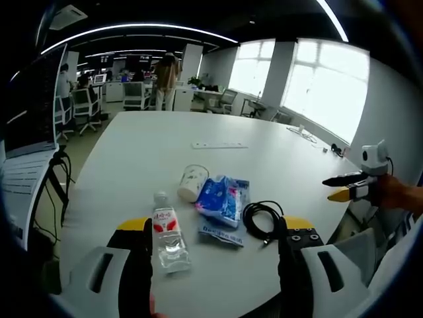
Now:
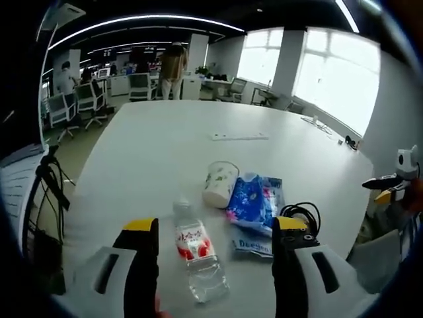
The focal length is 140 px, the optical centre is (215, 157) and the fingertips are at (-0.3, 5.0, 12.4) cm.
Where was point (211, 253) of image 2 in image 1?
[176, 229]
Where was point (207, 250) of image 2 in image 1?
[173, 227]
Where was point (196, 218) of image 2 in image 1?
[170, 205]
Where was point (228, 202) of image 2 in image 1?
[197, 197]
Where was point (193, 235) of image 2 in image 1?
[165, 215]
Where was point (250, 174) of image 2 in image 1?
[219, 176]
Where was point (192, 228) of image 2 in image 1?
[164, 210]
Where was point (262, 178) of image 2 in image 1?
[229, 179]
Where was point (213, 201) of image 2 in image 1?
[186, 195]
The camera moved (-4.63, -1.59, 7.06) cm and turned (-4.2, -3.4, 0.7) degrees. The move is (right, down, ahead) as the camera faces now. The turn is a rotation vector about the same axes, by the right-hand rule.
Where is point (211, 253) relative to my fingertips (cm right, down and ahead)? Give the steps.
In image 1: (176, 229)
Lens distortion: too large to triangulate
Estimated depth: about 14.9 cm
Right of the camera: about -0.6 cm
Down from the camera: about 12.2 cm
Offset = (right, down, depth) - fingertips = (-0.6, 12.2, 14.9) - (-0.3, 5.0, 12.4) = (-0.3, 7.2, 2.5) cm
Between the fingers? no
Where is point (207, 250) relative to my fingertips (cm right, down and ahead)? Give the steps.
In image 1: (173, 227)
Lens distortion: too large to triangulate
Estimated depth: about 15.0 cm
Right of the camera: about -1.1 cm
Down from the camera: about 11.8 cm
Offset = (right, down, depth) - fingertips = (-1.1, 11.8, 15.0) - (-0.3, 5.0, 12.4) = (-0.8, 6.8, 2.6) cm
Between the fingers? no
